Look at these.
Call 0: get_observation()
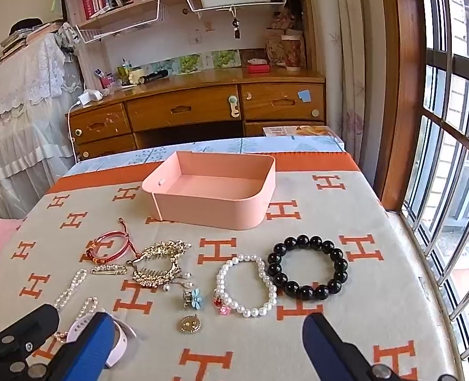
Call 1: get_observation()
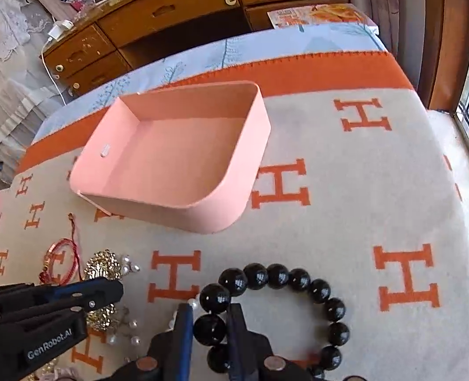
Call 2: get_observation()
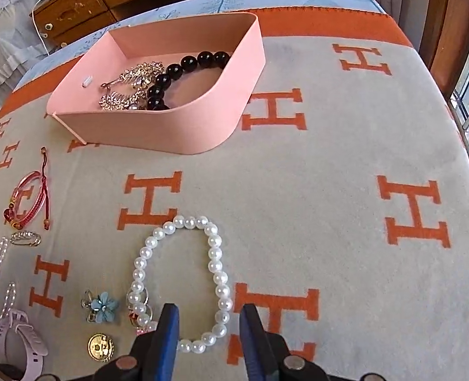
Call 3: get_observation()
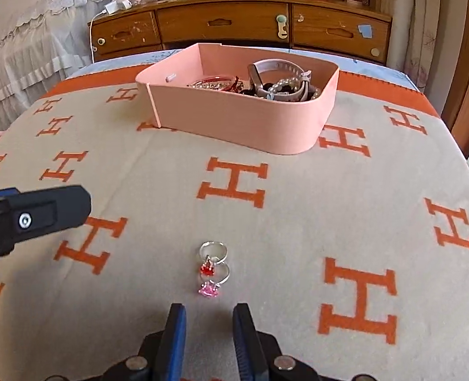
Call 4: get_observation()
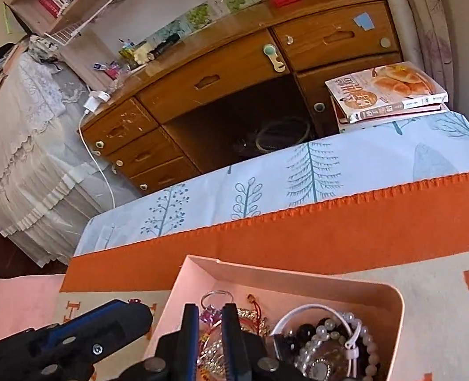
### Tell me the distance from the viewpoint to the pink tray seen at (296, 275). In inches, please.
6.9in

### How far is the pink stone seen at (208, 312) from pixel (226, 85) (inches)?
28.2in

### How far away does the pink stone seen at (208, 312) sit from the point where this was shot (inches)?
9.1in

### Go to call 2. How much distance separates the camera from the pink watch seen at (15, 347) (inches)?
5.8in

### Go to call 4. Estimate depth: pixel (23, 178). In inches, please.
44.2in

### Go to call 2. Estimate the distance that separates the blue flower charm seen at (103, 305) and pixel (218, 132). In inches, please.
5.3in

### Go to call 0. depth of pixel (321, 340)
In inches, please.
3.5in

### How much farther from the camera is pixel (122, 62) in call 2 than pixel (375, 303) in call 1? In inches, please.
5.2in

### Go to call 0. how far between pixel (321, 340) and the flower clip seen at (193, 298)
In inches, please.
7.1in

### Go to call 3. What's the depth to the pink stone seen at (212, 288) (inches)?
5.2in

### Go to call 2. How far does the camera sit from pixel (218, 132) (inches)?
7.1in

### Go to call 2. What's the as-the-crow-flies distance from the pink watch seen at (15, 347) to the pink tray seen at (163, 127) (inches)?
8.8in

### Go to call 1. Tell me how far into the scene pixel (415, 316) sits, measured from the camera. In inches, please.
5.3in

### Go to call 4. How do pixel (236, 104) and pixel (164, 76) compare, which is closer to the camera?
pixel (164, 76)

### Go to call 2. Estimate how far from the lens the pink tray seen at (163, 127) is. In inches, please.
6.5in

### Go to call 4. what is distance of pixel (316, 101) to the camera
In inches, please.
30.8in

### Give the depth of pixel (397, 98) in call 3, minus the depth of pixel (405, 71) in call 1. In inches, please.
-16.1in

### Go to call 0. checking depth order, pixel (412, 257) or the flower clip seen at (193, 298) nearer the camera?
the flower clip seen at (193, 298)

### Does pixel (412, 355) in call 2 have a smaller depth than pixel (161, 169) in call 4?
yes

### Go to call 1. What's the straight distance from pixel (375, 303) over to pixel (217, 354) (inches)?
4.3in

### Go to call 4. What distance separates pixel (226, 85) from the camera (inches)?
31.4in

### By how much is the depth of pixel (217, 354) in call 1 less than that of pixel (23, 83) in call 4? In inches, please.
31.4in

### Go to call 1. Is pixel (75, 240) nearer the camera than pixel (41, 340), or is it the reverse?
pixel (41, 340)

